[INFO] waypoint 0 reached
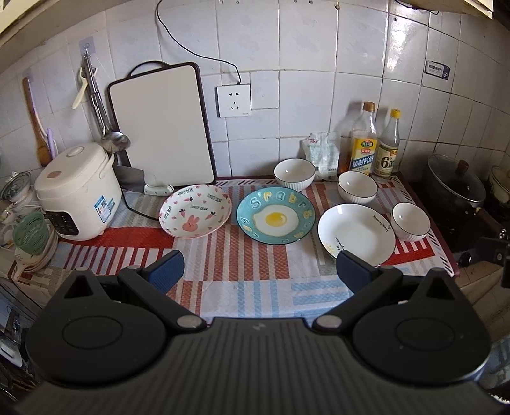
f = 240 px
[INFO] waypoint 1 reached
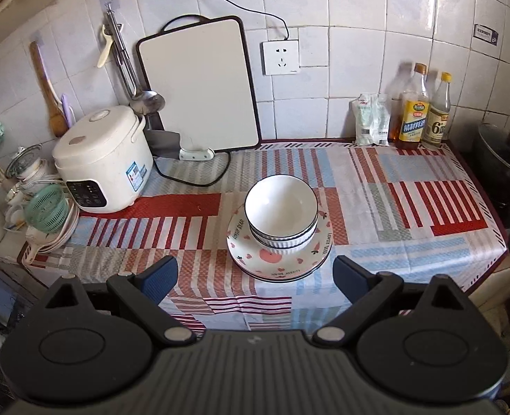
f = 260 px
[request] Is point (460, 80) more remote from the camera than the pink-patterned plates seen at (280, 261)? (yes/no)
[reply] yes
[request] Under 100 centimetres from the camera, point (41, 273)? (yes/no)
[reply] yes
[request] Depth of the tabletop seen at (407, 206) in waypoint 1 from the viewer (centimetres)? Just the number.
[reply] 53.8
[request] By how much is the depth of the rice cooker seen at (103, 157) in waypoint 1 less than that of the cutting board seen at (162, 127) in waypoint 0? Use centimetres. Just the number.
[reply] 9.4
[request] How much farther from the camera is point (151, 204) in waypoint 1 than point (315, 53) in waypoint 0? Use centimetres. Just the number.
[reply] 11.9
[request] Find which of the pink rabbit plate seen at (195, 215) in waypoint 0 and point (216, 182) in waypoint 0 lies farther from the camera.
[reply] point (216, 182) in waypoint 0
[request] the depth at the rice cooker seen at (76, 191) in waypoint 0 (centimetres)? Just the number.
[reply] 47.4
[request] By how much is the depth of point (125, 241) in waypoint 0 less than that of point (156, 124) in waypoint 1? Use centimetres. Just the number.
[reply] 12.5
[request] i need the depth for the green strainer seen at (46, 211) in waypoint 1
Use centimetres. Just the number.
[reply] 55.4
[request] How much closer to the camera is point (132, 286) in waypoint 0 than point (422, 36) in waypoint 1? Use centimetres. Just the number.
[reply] 39.3
